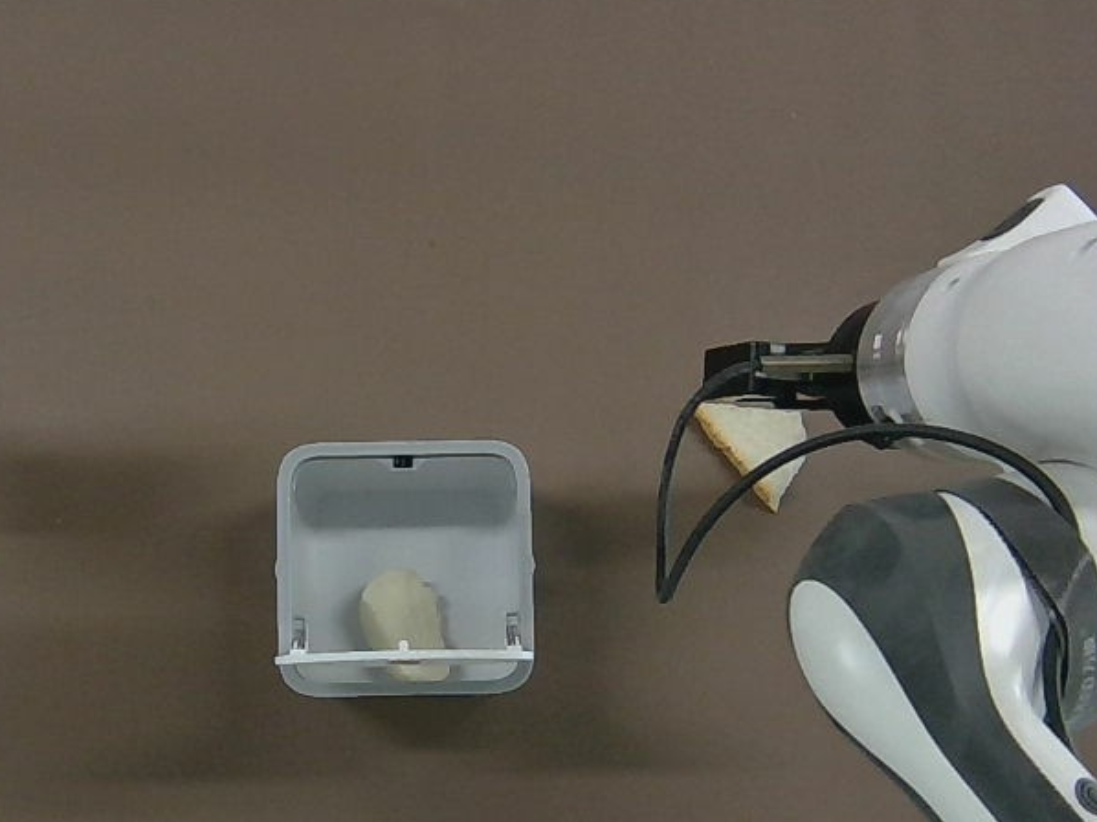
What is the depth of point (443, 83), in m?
0.889
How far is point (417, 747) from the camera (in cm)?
84.3
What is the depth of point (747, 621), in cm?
84.9
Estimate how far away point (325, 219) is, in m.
0.881
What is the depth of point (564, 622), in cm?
84.9
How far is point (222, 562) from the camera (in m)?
0.852
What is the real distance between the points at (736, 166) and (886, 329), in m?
0.383
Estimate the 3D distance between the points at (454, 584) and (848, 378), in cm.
33.1
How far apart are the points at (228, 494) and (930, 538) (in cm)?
52.4
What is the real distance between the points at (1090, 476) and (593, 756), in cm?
44.5
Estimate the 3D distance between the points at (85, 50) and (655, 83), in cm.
40.5
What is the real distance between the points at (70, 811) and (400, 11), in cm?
60.0
